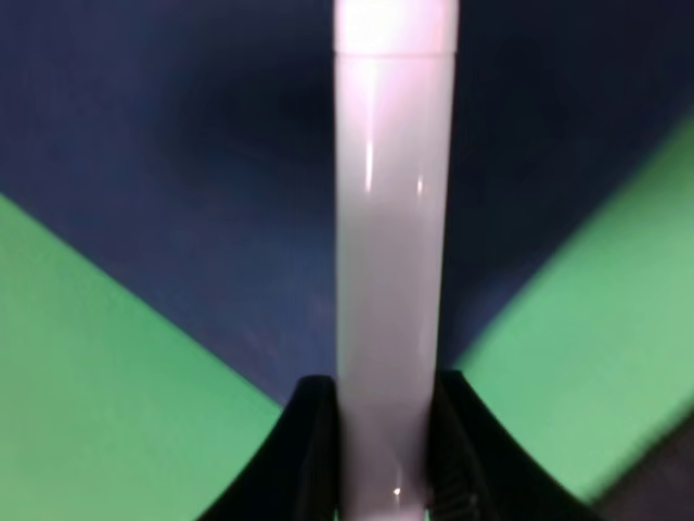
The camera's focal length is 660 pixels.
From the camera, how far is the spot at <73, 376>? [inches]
7.9
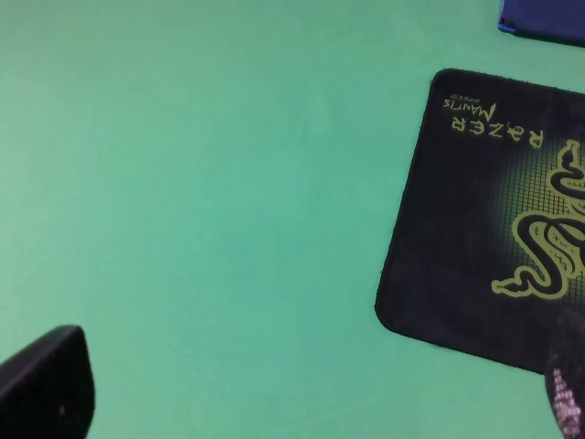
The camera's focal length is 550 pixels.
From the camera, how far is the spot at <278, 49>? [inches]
19.7
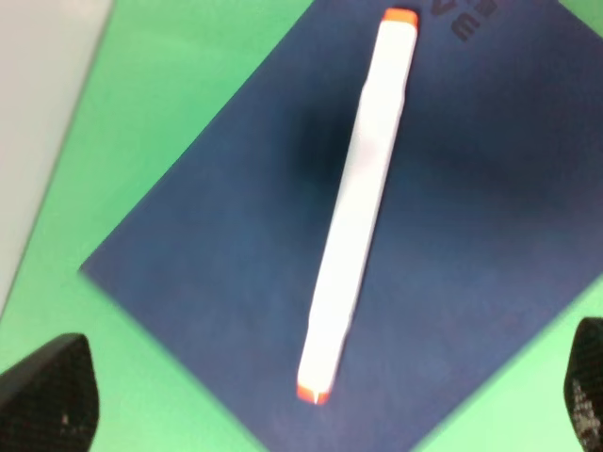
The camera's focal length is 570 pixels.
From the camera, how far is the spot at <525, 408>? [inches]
9.6
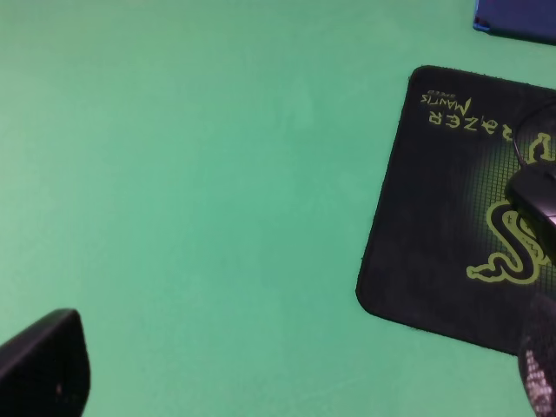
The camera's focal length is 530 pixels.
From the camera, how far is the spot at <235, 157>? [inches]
17.1
